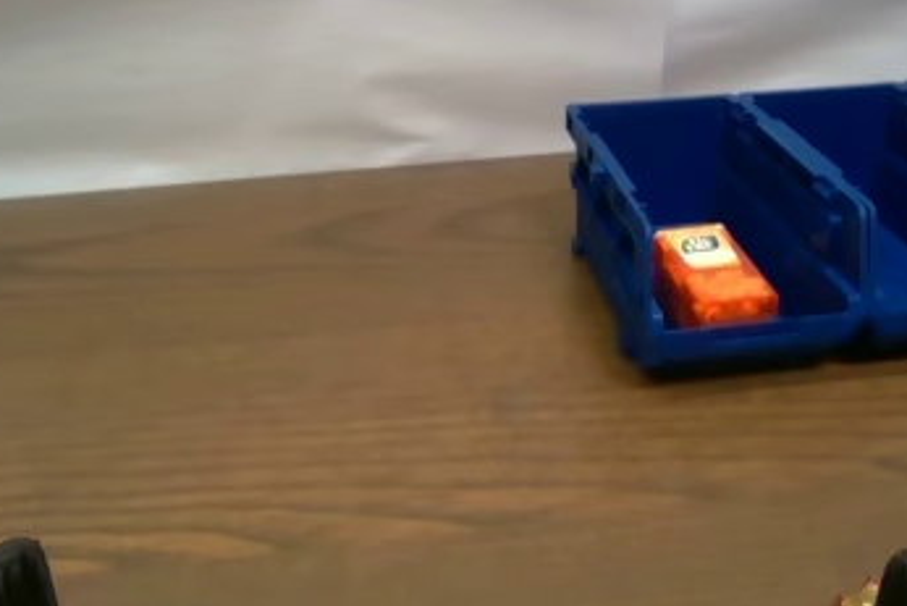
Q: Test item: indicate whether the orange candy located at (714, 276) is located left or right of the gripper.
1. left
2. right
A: 2
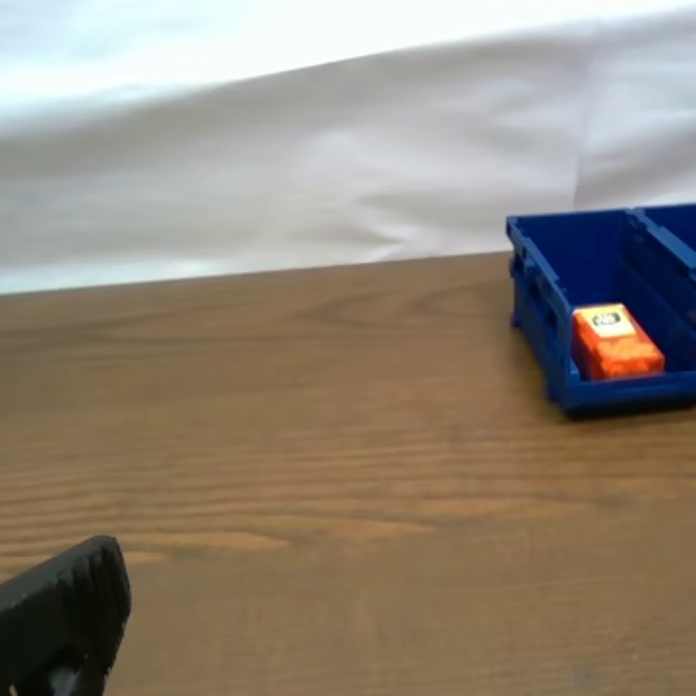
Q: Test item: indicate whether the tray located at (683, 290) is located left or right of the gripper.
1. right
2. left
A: 1
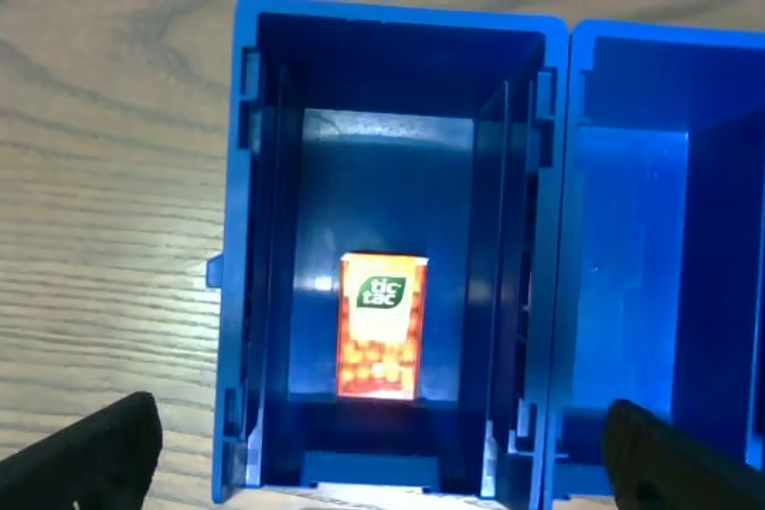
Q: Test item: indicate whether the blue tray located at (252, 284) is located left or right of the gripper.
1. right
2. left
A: 2
